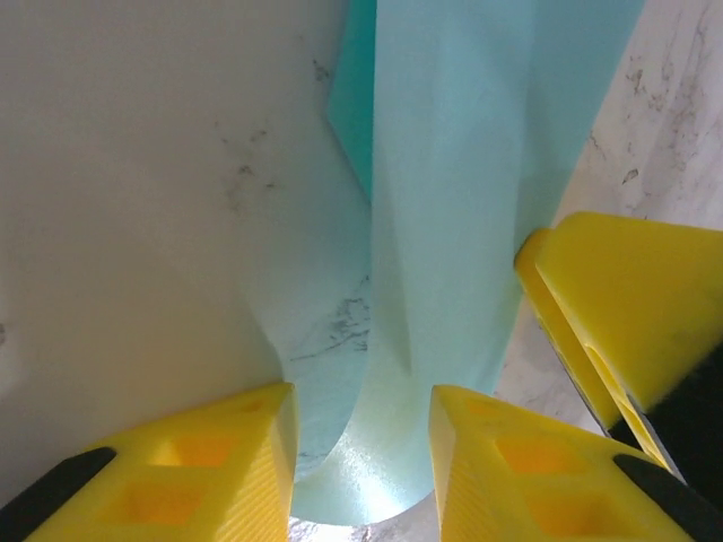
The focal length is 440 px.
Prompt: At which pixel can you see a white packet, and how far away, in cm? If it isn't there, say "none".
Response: none

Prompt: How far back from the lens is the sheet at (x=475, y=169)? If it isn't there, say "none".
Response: Looks like 10.4 cm.

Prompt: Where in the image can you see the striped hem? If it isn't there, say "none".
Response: none

